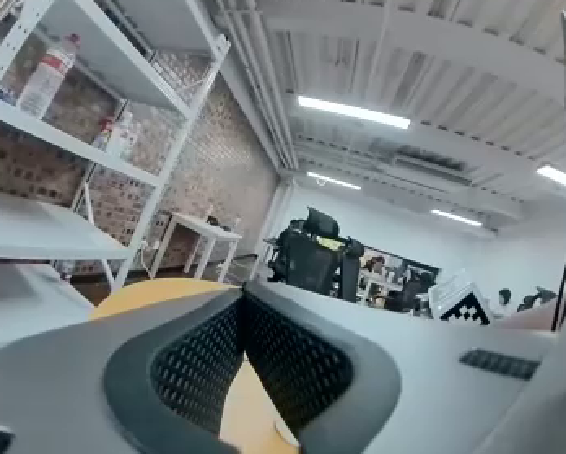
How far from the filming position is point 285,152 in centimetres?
441.4

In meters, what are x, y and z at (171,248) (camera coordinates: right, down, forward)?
(-1.204, 0.268, 2.547)

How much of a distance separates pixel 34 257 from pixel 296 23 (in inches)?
89.47

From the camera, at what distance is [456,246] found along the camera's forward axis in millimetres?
4658

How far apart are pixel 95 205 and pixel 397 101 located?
3.32m

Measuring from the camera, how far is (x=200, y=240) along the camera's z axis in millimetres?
3112

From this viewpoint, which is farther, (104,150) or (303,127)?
(303,127)

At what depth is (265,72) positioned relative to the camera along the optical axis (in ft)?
7.69

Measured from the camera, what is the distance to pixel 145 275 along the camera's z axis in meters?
2.24

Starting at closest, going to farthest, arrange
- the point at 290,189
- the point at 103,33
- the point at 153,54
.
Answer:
the point at 103,33
the point at 153,54
the point at 290,189

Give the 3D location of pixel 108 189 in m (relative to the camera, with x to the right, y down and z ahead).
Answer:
(-1.232, -0.219, 1.458)

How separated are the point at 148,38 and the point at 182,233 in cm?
203.6

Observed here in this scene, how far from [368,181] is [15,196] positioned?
16.456 ft

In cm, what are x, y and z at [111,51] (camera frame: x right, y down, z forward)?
(-63.5, -64.0, 62.0)

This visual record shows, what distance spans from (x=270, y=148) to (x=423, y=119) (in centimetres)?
252.9

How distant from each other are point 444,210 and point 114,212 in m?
5.36

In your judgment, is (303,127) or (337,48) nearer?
(337,48)

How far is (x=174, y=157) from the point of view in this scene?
1.18 metres

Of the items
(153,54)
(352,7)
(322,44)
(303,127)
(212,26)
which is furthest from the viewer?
(303,127)

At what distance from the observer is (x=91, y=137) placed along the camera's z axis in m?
1.15

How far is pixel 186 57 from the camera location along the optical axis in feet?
5.23

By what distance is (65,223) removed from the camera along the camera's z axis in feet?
3.05

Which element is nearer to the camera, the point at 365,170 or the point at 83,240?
the point at 83,240
